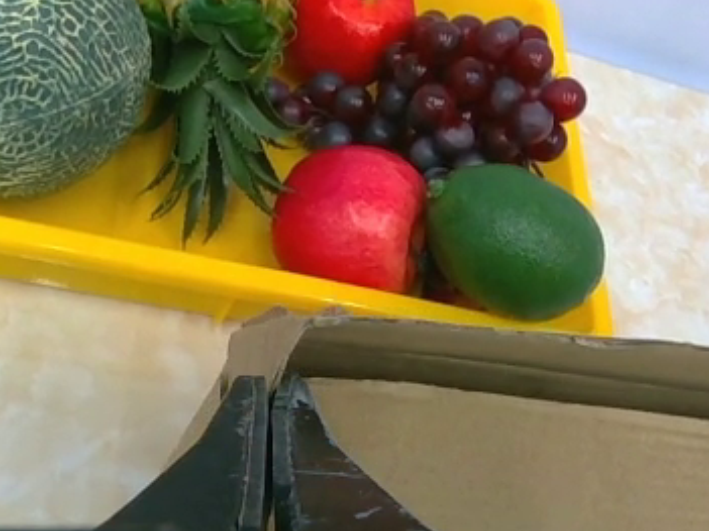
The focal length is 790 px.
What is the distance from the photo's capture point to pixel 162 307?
1.211ft

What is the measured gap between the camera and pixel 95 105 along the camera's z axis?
0.987 ft

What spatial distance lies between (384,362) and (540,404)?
0.055m

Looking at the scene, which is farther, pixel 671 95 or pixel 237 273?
pixel 671 95

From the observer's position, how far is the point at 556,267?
345 millimetres

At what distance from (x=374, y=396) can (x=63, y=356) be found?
20.2cm

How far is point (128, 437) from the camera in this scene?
0.336m

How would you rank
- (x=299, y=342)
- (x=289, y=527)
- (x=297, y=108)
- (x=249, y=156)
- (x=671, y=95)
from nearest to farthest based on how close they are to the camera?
(x=289, y=527) → (x=299, y=342) → (x=249, y=156) → (x=297, y=108) → (x=671, y=95)

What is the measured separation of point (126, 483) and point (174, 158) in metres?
0.149

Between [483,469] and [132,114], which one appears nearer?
[483,469]

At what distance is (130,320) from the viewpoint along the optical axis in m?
0.361

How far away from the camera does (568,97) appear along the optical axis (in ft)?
1.262

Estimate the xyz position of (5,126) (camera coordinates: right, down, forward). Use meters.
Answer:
(-0.131, -0.052, 0.284)

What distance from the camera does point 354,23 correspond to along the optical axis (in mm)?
422

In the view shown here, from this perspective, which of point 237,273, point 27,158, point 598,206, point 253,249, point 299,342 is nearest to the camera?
point 299,342

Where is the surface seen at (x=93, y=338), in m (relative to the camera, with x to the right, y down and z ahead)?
(-0.120, 0.033, 0.351)

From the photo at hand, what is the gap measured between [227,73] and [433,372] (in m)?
0.215

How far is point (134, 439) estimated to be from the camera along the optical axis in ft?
1.106

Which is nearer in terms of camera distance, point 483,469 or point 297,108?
point 483,469

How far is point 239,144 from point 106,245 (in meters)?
0.086

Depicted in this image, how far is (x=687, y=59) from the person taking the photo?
2.065 feet

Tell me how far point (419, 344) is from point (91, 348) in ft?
0.709

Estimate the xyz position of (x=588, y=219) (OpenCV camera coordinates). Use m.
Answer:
(0.101, -0.020, 0.358)
